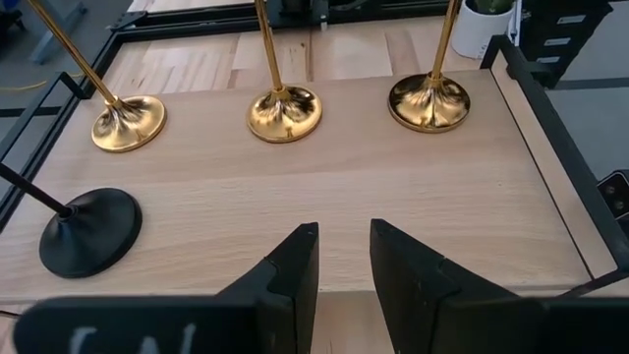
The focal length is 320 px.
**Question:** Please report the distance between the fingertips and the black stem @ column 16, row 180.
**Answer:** Estimated at 198 mm.

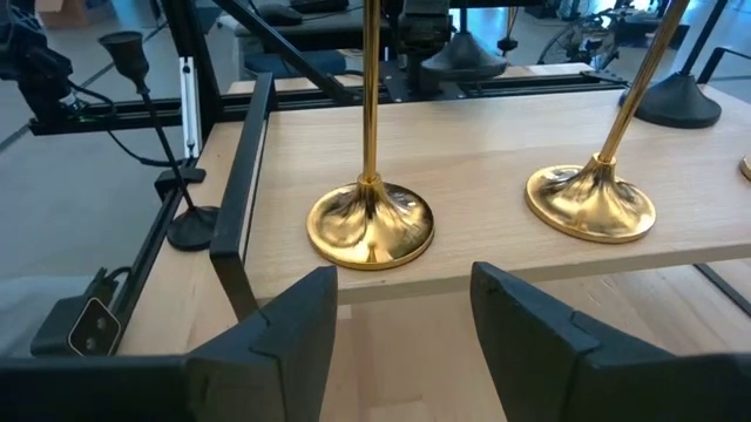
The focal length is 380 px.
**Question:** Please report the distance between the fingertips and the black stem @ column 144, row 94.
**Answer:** Estimated at 312 mm.

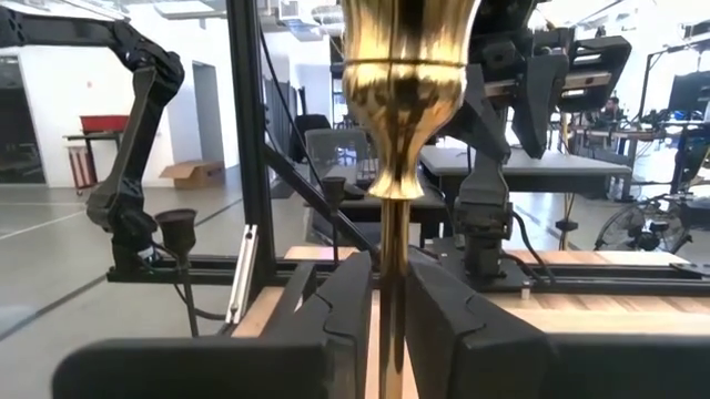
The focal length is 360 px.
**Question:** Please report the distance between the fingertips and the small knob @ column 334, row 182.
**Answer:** Estimated at 322 mm.

